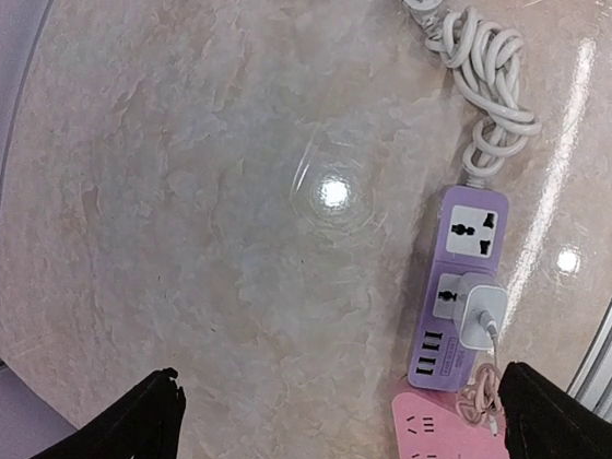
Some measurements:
(1) Seen through the front of a slide of this image, which side holds the purple power strip, right or left?
Solution: Right
(2) Suppose the photo fades out column by column, beginning on the right. Is the purple power strip gone before the middle of the picture?
Solution: Yes
